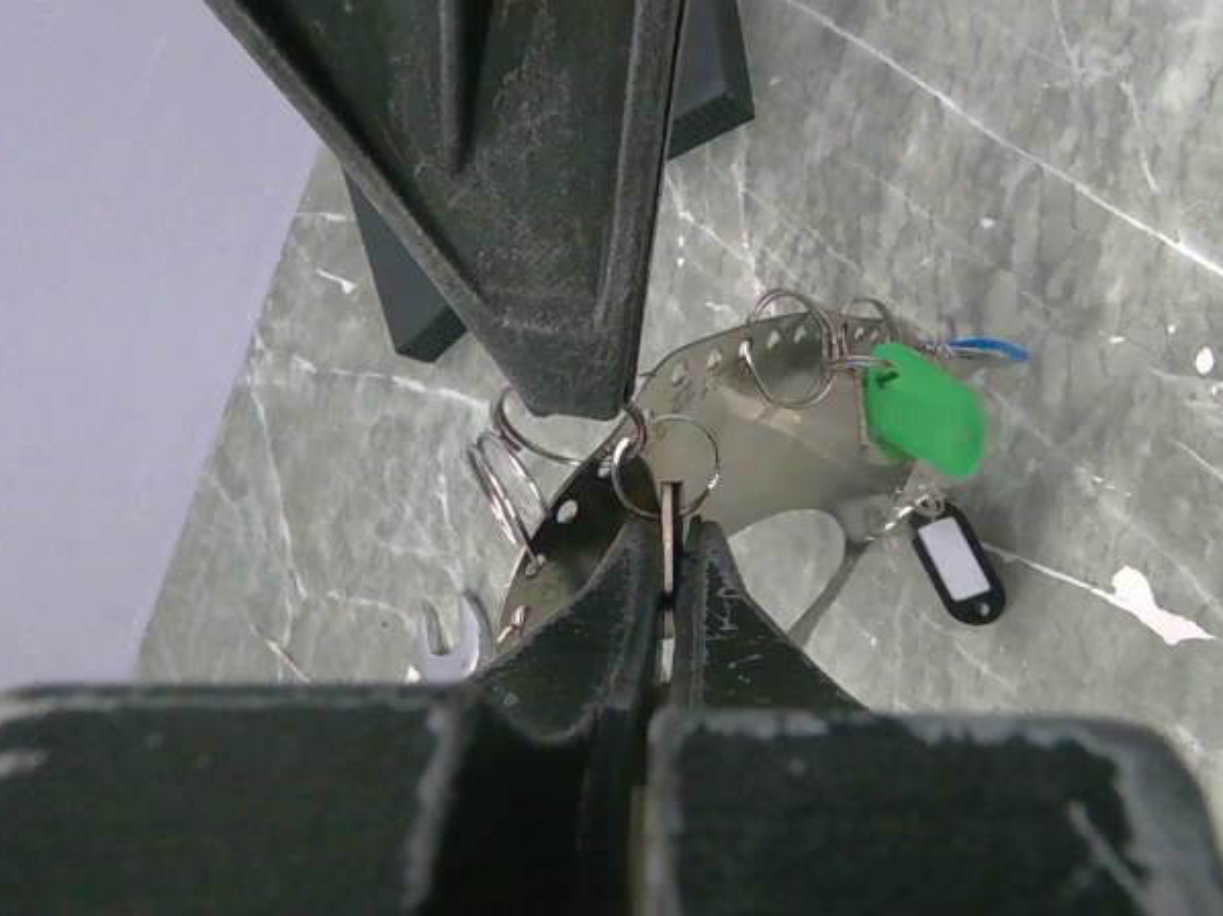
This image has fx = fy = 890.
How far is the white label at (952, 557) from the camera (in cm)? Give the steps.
True size ≈ 2.9 cm
Endpoints: (936, 522), (971, 598)
Size in the image = √((971 − 936)² + (598 − 522)²) = 84 px
Depth = focal length × true size ÷ size in the image = 890 × 2.9 ÷ 84 = 30.7 cm
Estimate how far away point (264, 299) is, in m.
0.613
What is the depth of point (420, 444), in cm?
49.6
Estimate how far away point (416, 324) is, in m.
0.476
